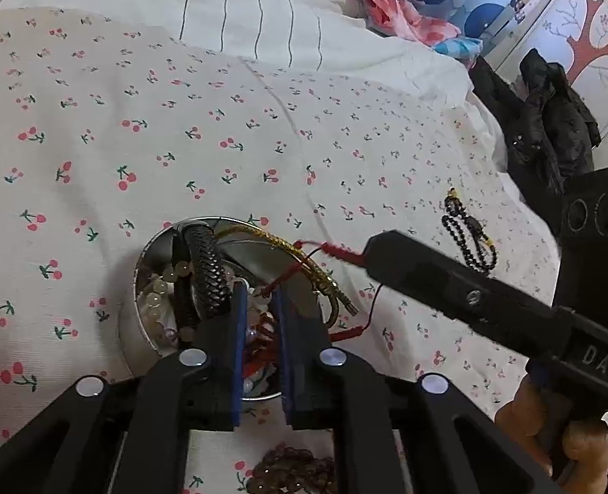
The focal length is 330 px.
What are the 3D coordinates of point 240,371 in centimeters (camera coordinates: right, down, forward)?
(-1.5, 3.2, 8.0)

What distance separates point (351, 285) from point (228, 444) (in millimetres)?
140

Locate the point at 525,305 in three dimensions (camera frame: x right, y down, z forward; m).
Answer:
(0.069, 0.020, 0.086)

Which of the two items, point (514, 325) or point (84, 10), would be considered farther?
point (84, 10)

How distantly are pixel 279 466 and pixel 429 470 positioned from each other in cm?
12.4

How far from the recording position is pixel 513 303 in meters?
0.09

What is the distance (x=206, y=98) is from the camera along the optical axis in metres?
0.25

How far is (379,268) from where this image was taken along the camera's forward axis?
0.11 metres

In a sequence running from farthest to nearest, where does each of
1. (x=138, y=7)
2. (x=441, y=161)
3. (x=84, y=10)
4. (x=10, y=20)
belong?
1. (x=441, y=161)
2. (x=138, y=7)
3. (x=84, y=10)
4. (x=10, y=20)

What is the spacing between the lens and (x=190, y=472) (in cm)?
12.2

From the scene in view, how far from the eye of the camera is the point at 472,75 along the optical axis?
0.86m

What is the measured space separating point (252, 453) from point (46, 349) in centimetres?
11.2

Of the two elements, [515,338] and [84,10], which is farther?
[84,10]

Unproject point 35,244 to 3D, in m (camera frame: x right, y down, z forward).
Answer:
(-0.130, 0.003, 0.125)

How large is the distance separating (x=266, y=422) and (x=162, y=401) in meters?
0.12

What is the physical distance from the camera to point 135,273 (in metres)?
0.12

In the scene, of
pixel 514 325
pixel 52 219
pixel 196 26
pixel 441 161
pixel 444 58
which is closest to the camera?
pixel 514 325

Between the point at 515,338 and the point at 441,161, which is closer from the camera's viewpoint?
the point at 515,338

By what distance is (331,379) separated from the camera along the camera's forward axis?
78 millimetres

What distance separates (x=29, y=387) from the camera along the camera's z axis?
3.81 inches

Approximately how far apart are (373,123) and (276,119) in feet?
0.51

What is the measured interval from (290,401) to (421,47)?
0.83m

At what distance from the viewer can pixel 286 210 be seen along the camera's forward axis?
0.813ft
